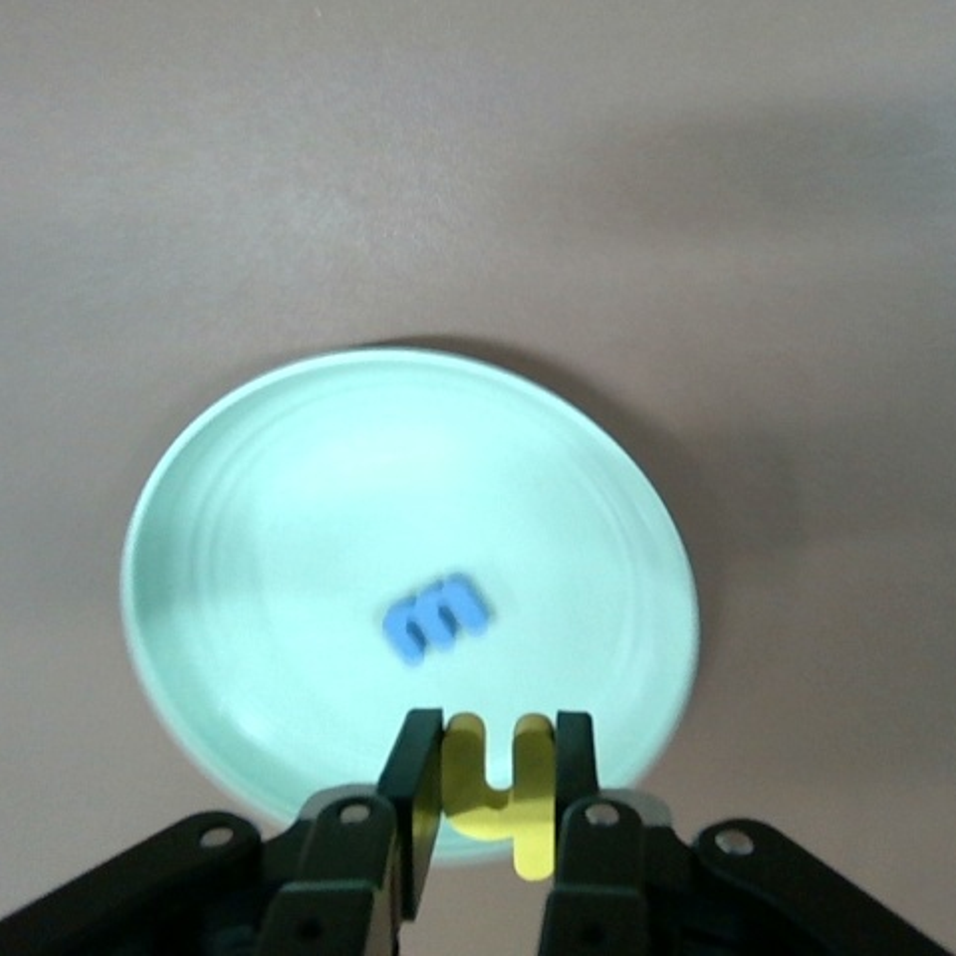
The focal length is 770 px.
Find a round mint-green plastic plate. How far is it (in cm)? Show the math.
Position in the image: (365, 477)
Opposite edges: (124, 604), (681, 548)
Size in pixels = √((681 − 124)² + (604 − 548)²) = 560 px
True size ≈ 19.3 cm
Depth = focal length × true size ÷ size in pixels = 770 × 19.3 ÷ 560 = 26.5 cm
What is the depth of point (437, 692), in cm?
29.8
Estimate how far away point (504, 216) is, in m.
0.244
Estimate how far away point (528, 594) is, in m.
0.282
